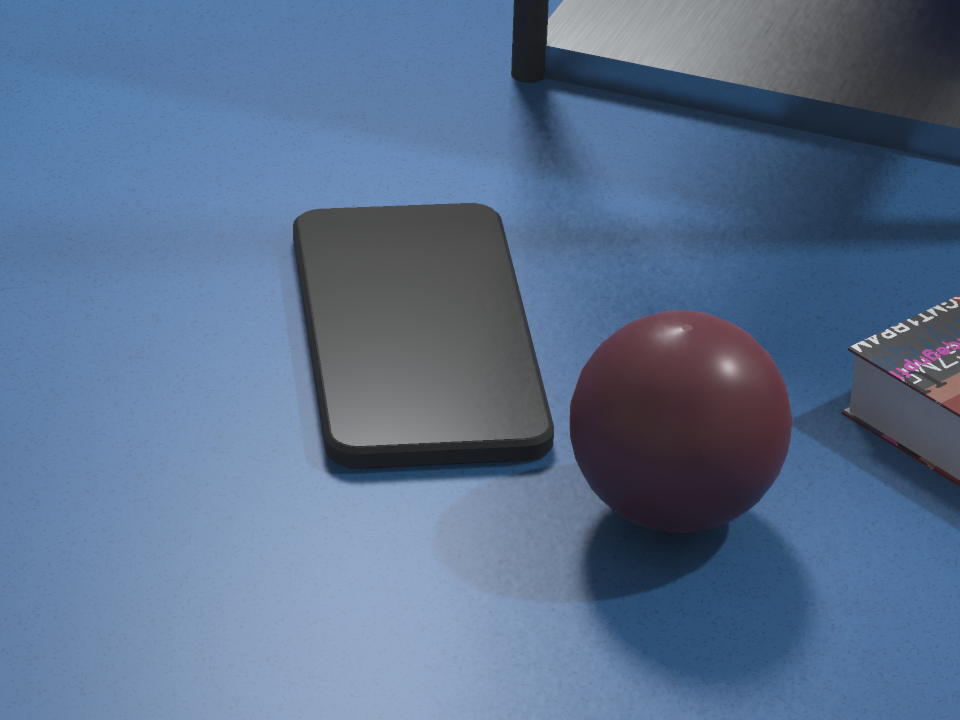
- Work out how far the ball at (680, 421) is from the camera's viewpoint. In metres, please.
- 0.990m
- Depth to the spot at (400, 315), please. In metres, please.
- 1.116m
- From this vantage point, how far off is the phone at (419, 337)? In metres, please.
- 1.105m
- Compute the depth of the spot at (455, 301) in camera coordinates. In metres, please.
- 1.124m
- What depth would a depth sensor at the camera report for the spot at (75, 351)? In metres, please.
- 1.108m
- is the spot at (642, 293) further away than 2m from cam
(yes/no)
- no
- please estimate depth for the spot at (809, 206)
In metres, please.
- 1.200m
